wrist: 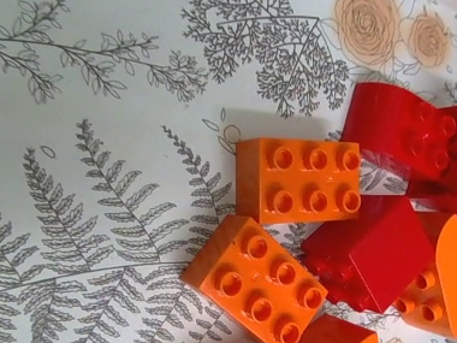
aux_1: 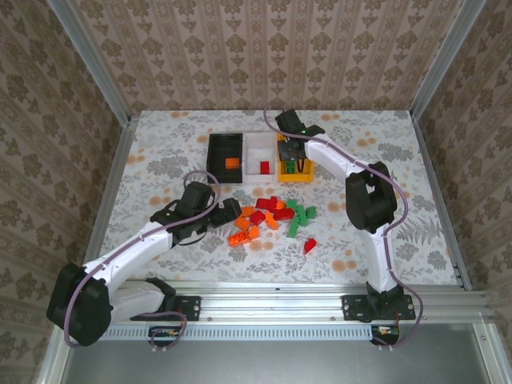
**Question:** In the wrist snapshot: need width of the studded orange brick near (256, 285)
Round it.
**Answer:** 3 cm

